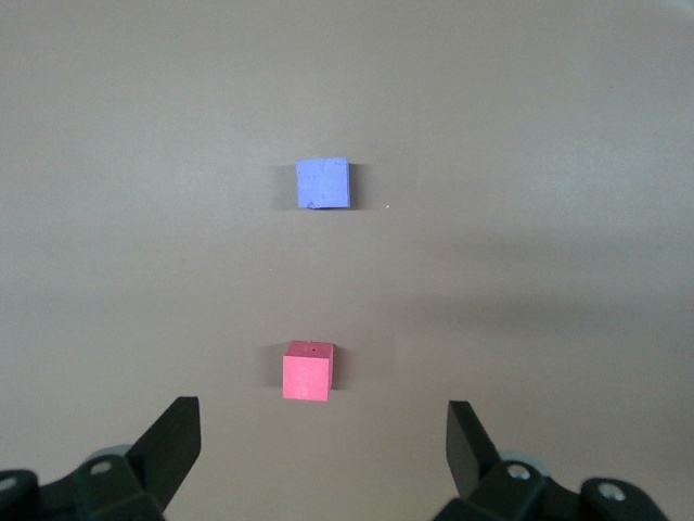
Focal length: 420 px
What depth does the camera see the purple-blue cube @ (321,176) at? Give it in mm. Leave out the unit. 509
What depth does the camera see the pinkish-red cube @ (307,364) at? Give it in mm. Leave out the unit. 546
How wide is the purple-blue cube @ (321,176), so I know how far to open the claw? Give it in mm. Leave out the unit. 62
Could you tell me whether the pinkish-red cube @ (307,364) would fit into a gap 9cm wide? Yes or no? yes
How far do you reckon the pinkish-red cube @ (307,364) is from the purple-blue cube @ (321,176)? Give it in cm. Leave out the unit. 23.9
